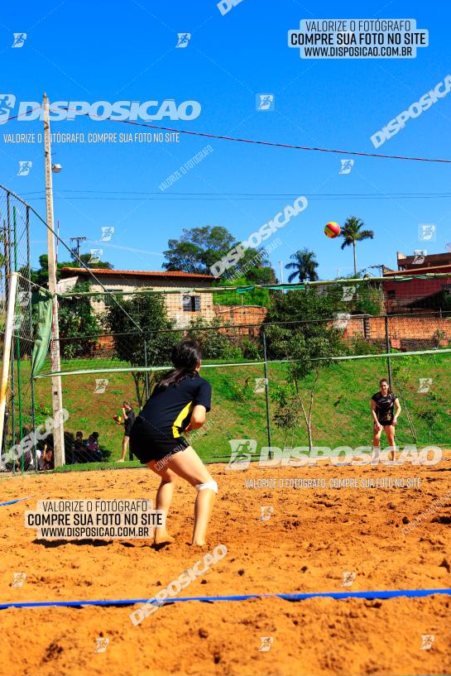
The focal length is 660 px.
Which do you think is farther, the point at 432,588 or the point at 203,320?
the point at 203,320

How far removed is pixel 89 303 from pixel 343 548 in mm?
16469

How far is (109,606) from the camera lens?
3.97 metres

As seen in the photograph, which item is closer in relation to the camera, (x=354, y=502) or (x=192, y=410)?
(x=192, y=410)

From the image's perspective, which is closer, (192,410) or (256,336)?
(192,410)

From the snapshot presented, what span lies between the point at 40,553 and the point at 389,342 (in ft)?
40.4

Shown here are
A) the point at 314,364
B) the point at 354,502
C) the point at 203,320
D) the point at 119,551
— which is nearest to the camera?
the point at 119,551

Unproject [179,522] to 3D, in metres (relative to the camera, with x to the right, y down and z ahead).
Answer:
(-0.49, 1.94, 6.86)

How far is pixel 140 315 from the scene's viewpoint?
20895 mm

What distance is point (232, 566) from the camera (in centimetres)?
481

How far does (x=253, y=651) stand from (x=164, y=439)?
2.43 m

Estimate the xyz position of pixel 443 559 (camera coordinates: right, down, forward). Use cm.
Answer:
(153, 156, 459)

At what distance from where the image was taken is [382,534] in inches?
228

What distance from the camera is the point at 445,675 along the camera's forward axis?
2850mm

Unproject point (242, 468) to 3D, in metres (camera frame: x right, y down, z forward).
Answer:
(0.34, 2.54, 12.73)

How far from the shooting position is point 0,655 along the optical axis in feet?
10.9

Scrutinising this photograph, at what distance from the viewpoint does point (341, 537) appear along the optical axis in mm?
5726

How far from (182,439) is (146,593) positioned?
5.00 ft

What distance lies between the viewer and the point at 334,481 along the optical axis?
979cm

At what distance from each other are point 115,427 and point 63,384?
13.4 feet

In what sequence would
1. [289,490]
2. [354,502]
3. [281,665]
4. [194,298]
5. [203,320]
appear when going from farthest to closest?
[194,298] → [203,320] → [289,490] → [354,502] → [281,665]

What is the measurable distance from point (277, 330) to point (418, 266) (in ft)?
177

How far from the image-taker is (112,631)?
3486mm
